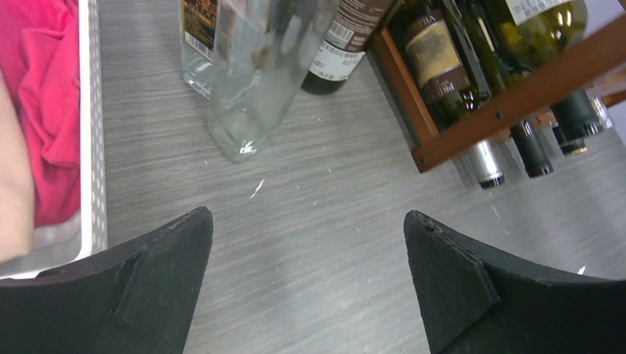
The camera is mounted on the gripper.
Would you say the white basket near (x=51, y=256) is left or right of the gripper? left
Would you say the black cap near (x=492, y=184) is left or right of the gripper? right
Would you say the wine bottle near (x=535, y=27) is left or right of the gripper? right
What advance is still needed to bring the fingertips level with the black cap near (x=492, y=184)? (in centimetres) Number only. 16
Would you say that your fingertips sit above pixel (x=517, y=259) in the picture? Yes
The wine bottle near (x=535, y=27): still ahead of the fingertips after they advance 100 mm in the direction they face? Yes
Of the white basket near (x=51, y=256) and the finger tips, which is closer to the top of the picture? The finger tips
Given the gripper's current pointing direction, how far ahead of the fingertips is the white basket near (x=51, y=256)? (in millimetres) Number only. 12
